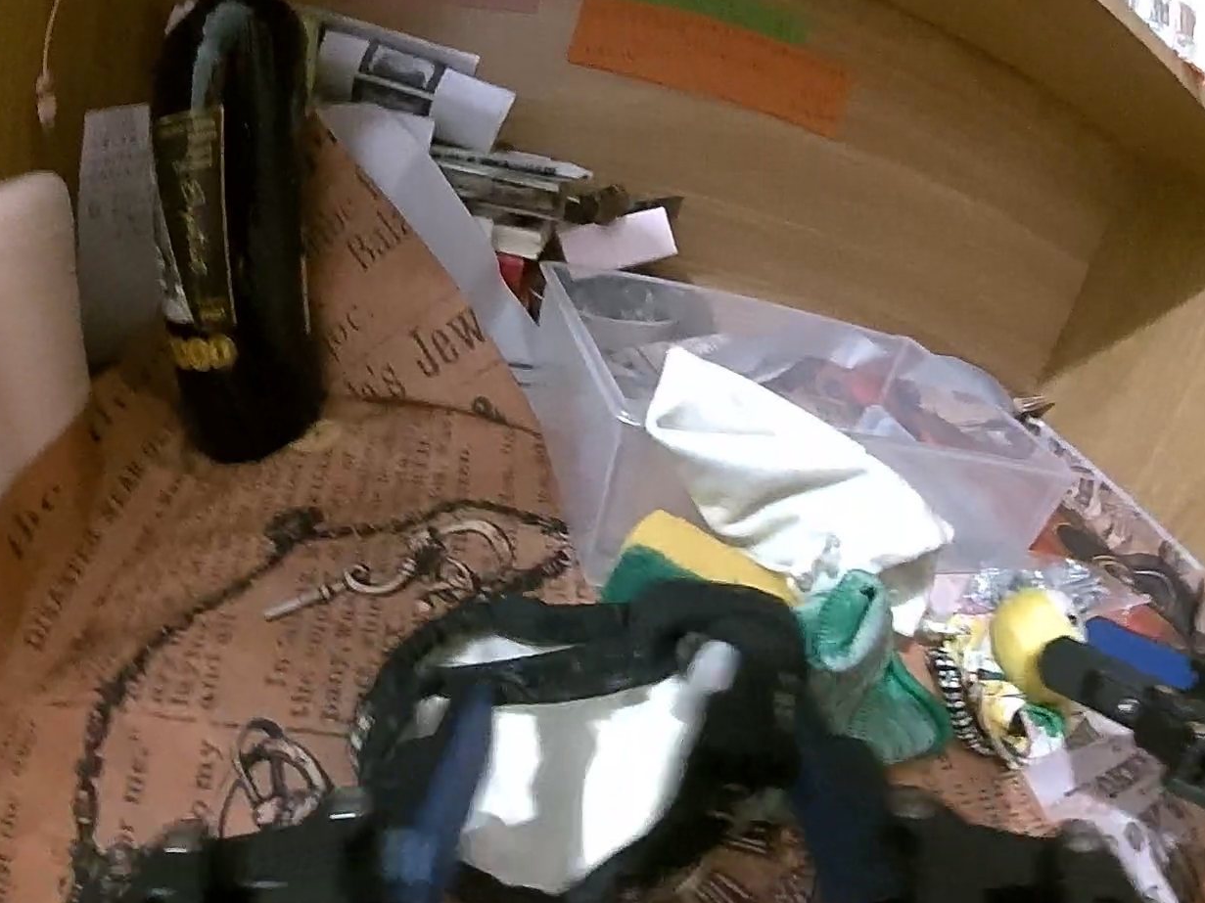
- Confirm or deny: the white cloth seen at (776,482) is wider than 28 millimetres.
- Yes.
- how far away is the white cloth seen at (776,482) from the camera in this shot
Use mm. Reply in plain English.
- Somewhere near 167 millimetres.
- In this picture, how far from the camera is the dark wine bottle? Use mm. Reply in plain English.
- It's 147 millimetres away.
